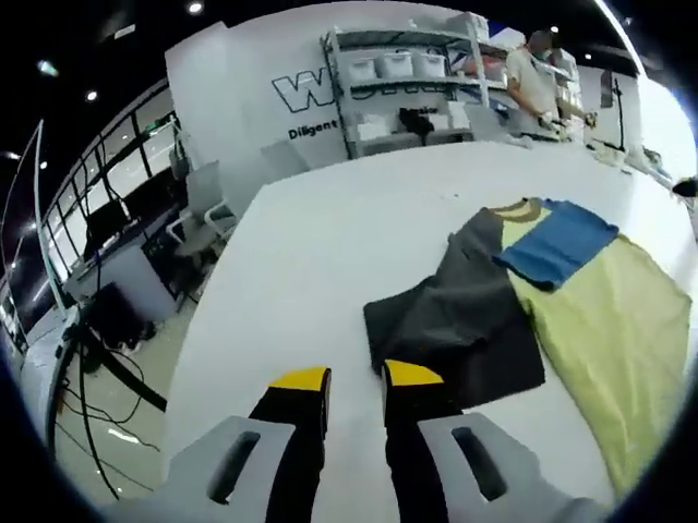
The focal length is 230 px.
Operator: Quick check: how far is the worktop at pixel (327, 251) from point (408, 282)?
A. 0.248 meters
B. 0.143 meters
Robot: B
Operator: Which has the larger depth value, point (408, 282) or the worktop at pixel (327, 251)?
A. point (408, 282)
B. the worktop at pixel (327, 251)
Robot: B
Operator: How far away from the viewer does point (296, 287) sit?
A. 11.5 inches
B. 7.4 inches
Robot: A
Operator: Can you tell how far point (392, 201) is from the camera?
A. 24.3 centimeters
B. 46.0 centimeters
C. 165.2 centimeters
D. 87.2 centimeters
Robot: B
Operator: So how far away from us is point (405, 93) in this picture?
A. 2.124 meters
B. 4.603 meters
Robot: A
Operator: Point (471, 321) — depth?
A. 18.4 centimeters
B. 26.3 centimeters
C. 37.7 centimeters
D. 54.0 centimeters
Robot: A
